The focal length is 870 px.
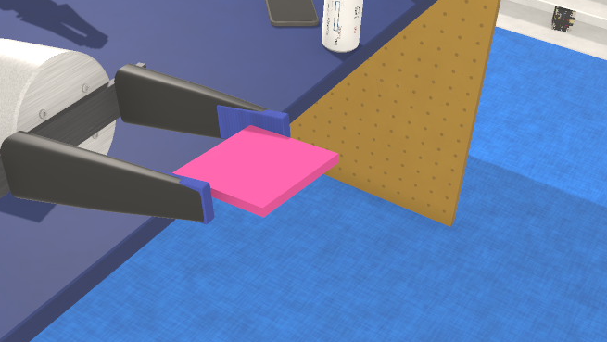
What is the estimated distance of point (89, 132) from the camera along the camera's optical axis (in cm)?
49.4

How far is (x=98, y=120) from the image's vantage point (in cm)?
49.9

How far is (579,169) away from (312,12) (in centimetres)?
123.6

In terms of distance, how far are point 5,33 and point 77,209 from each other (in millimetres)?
408

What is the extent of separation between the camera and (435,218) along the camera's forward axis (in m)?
2.08

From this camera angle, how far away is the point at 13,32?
1.21m

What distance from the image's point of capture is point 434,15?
1.80 metres

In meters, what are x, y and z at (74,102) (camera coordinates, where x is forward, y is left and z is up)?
(0.487, 0.127, 0.038)

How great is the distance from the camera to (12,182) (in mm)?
445

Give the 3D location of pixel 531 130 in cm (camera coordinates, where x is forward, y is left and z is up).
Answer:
(241.7, -63.3, 11.3)

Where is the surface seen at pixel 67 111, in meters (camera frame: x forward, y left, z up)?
(0.477, 0.128, 0.032)

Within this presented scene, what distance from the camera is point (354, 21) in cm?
119.5

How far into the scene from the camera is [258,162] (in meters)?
0.43

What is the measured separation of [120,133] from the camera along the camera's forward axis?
1037mm
